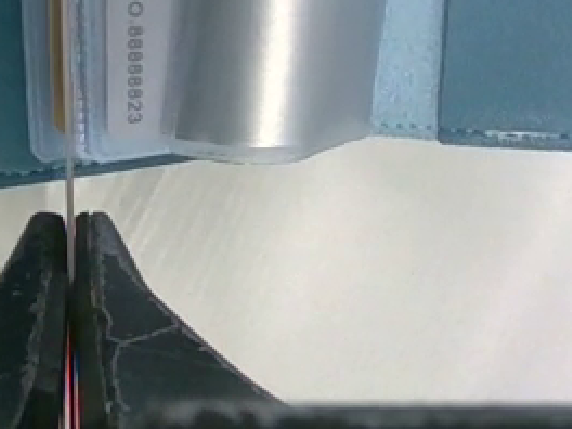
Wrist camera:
Q: Tell me the distance from the viewpoint to point (189,202). (Unit: cm)
A: Around 19.6 centimeters.
Q: I want to know how far point (219,122) is from point (406,122). (Unit: cm)
A: Around 4.4 centimeters.
Q: How much is the distance from point (382,22) to point (497,81)? (Unit: cm)
A: Around 2.7 centimeters.
